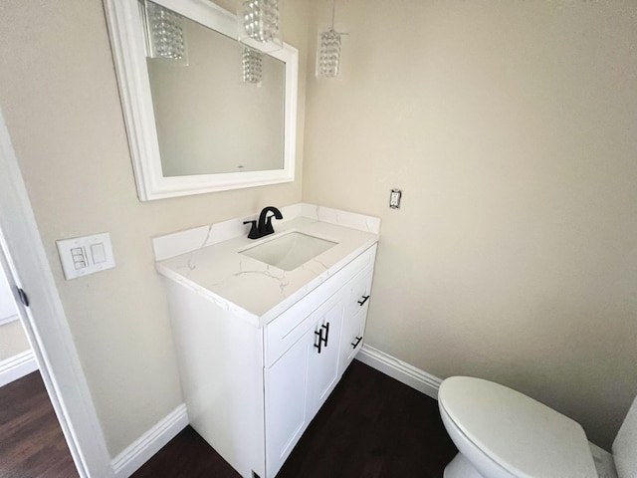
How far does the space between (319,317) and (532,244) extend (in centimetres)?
95

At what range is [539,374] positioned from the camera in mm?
1181

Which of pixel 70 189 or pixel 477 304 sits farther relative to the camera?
pixel 477 304

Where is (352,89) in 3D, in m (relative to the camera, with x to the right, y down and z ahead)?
(0.18, -0.79, 1.35)

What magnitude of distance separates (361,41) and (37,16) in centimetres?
119

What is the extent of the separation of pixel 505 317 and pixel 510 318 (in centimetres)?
2

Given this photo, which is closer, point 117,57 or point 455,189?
point 117,57

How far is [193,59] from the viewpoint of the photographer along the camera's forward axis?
98cm

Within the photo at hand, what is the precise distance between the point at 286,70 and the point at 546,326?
68.9 inches

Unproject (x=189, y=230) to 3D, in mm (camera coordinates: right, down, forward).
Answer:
(-550, -36, 1087)

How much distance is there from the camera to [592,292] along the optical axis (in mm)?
1011

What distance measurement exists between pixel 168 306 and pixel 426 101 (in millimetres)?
1462

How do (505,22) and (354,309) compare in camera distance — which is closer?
(505,22)

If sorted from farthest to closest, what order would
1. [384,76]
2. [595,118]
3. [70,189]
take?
[384,76] → [595,118] → [70,189]

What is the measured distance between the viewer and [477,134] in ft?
3.61

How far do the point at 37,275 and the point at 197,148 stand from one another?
0.66m

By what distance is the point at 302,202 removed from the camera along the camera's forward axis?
5.67 feet

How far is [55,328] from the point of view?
2.59 ft

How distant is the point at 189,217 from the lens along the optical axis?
1.08 metres

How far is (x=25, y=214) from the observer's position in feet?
2.27

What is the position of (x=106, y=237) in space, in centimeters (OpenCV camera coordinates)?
(-71, 0, 85)

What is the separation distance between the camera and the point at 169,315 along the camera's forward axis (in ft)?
3.58

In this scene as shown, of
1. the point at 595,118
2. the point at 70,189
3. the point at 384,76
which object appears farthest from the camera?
the point at 384,76
